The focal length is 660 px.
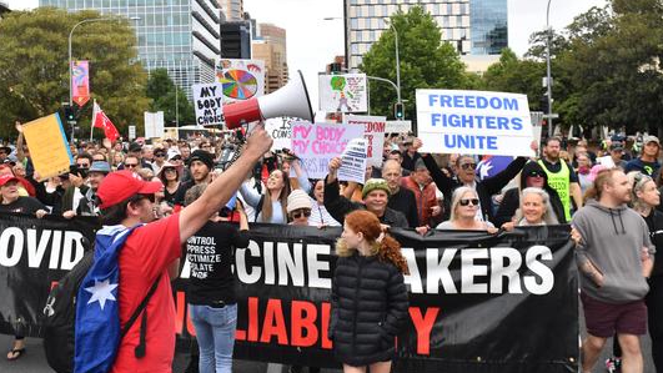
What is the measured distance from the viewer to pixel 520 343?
4.79 meters

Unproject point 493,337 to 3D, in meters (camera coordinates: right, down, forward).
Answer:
(1.18, 1.10, 4.82)

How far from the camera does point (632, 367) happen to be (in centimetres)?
452

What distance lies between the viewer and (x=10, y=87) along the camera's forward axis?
54.1 metres

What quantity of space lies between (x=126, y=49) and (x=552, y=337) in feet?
195

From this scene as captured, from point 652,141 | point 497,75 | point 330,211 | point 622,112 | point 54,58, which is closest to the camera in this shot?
point 330,211

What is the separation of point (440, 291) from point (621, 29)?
97.5 feet

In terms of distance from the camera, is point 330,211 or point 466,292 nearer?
point 466,292

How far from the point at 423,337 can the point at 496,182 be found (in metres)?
2.58

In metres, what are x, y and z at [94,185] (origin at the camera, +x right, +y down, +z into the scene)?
(-2.64, -0.01, 7.23)

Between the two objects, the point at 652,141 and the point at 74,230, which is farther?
the point at 652,141

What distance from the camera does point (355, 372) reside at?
393 cm

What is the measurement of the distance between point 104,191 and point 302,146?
193 inches

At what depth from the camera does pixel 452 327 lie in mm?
4891

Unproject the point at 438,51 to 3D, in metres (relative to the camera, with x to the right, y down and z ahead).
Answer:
(8.41, -10.57, 51.77)

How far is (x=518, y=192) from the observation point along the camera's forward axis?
6877 mm

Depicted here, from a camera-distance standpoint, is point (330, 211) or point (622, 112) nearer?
point (330, 211)

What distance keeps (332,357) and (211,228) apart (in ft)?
4.63

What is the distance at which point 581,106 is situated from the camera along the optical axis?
4201 cm

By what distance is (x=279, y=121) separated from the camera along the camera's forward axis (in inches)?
432

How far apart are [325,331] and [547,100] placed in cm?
2933

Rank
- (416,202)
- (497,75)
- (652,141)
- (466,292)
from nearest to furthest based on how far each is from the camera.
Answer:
(466,292), (416,202), (652,141), (497,75)

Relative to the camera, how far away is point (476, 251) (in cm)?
493
